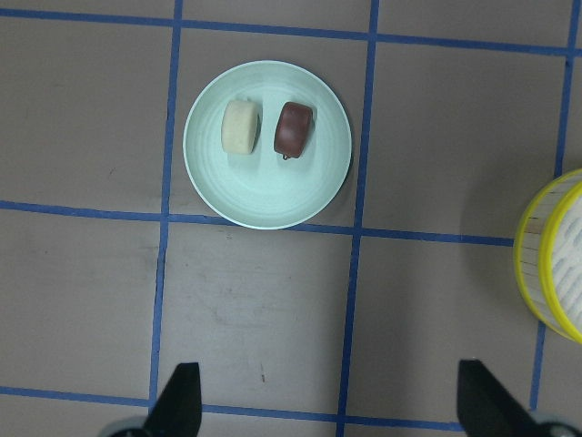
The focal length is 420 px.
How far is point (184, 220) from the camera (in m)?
0.53
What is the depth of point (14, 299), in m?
0.54
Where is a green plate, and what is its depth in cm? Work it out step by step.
Position in the image: (259, 190)
Edge pixels: (183, 145), (351, 145)
Apparent size = 351 - 183 = 168 px
Physical size: about 20.0 cm
Depth = focal length * physical size / apparent size = 420 * 20.0 / 168 = 50.0 cm
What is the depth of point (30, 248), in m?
0.53
